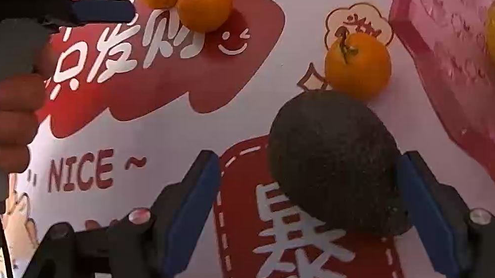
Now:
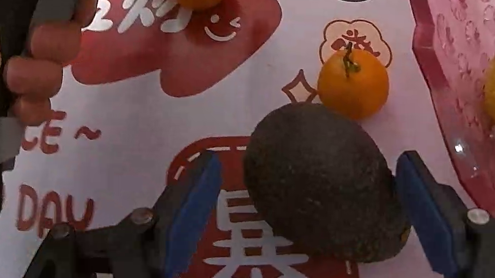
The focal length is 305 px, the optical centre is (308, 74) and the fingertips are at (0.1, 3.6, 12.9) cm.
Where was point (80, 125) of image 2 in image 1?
[128, 157]
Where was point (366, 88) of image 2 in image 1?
[367, 68]
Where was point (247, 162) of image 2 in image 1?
[271, 157]
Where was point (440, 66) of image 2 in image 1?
[420, 35]
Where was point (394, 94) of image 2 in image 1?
[399, 68]
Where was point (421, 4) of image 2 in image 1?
out of view
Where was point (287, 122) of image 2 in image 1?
[292, 115]
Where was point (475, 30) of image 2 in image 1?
out of view
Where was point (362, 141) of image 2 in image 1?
[366, 121]
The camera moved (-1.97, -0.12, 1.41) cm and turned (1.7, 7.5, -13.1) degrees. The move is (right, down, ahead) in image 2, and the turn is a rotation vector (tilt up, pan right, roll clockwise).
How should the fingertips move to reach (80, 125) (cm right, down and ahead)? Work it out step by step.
Match in image 1: (128, 157)
Lens distortion: too large to triangulate
Estimated depth ≈ 15.5 cm
Right of the camera ≈ -14.9 cm
Down from the camera ≈ 3.3 cm
From the fingertips = (right, down, depth) − fingertips = (-14.9, 3.3, 15.5) − (0.1, 3.6, 12.9) = (-15.0, -0.3, 2.6) cm
Is that point where the fingertips would close? no
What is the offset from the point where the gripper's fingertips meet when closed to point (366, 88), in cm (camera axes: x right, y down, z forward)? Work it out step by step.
Match in image 1: (367, 68)
Lens distortion: small
With the camera's turn undone = (367, 68) rotated by (-1.7, -7.5, 13.1) degrees = (326, 86)
Shift in x = 326 − 366 = -40 px
Pixels from centre = 326 − 308 = 18 px
Depth = (focal length × move right − pixels from centre × move ahead) / shift = (305 × (-1.97) − 18 × 1.41) / (-40) = (-600.85 − 25.38) / (-40) = -626.23 / (-40) = 15.7 cm
Right of the camera = (x − centre x) × depth / focal length = (366 − 308) × 15.7 / 305 = 3.0 cm
Down from the camera = (y − centre y) × depth / focal length = (88 − 74) × 15.7 / 305 = 0.7 cm
From the fingertips = (right, down, depth) − fingertips = (3.0, 0.7, 15.7) − (0.1, 3.6, 12.9) = (2.9, -2.9, 2.8) cm
Is that point where the fingertips would close? no
